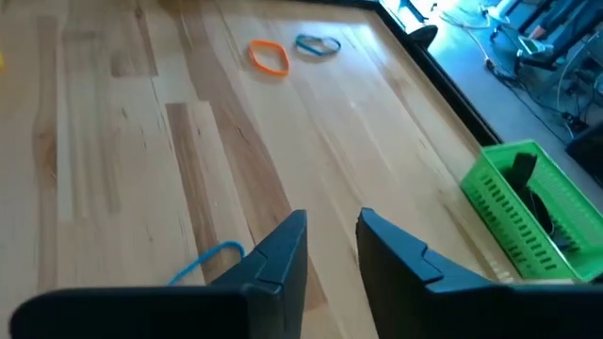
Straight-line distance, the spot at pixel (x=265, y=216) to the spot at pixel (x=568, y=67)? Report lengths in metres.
roughly 3.449 m
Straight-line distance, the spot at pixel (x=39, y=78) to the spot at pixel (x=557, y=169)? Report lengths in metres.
roughly 0.557 m
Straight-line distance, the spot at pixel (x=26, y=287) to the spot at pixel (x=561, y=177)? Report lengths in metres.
roughly 0.512 m
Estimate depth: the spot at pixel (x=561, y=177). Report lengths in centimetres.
It's 36.2 cm away.
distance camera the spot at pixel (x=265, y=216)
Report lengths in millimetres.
It's 272 mm away.
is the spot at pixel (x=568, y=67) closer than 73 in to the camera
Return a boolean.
False
